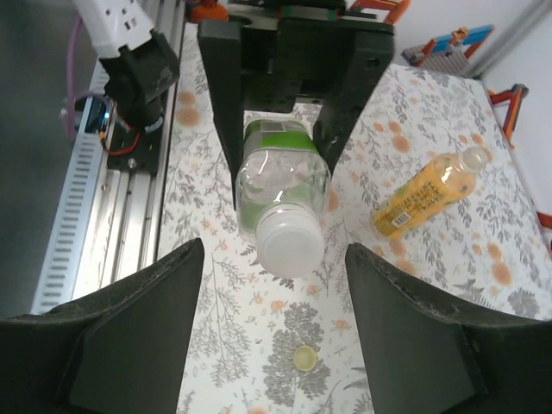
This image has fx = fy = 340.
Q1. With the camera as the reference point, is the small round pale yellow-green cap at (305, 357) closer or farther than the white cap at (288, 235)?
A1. farther

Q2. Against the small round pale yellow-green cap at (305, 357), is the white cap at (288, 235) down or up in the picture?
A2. up

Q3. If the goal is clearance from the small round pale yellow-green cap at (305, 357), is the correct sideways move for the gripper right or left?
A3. left

